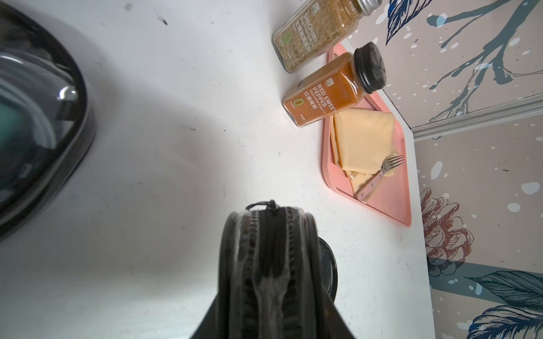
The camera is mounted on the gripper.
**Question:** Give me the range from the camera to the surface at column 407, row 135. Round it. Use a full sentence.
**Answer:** Seen from the camera, the surface at column 407, row 135 lies at a depth of 25 inches.

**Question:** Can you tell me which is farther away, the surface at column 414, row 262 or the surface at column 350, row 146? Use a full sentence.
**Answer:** For the surface at column 414, row 262 versus the surface at column 350, row 146, the deeper object is the surface at column 414, row 262.

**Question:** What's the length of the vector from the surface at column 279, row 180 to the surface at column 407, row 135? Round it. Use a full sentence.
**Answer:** The surface at column 407, row 135 lies at a distance from the surface at column 279, row 180 of about 25 inches.

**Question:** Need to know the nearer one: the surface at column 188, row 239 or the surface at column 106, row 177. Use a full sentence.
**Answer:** From the camera's viewpoint, the closer of the surface at column 188, row 239 and the surface at column 106, row 177 is the surface at column 106, row 177.

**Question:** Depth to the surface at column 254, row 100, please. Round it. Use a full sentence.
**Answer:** The surface at column 254, row 100 has a depth from the camera of 8 inches.

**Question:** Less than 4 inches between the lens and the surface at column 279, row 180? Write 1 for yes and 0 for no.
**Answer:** 0

